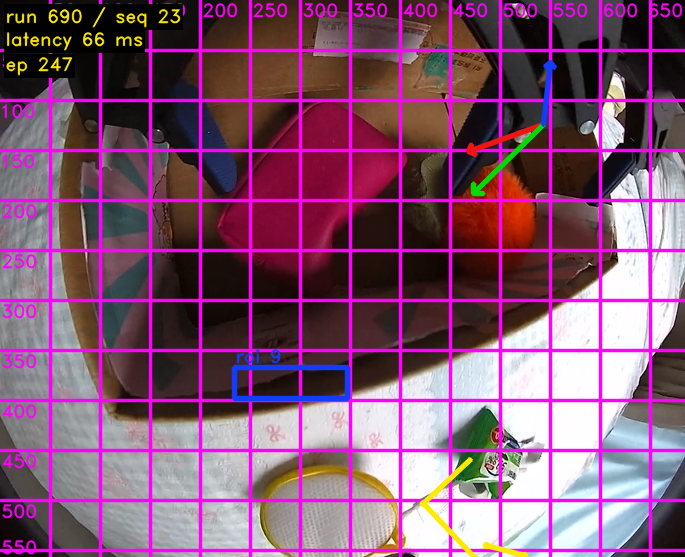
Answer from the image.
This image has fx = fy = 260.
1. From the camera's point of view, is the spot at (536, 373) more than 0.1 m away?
Yep
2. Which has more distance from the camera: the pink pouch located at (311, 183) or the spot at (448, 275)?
The spot at (448, 275)
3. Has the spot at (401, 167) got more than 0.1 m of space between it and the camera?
Yep
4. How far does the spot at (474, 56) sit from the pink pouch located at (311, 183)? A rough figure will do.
0.15 m
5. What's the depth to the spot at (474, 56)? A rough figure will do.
0.12 m
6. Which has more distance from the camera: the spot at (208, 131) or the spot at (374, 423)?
The spot at (374, 423)
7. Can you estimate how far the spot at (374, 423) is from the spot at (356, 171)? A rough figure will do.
0.18 m
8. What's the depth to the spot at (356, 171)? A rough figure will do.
0.12 m
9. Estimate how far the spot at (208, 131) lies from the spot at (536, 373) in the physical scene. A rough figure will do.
0.35 m
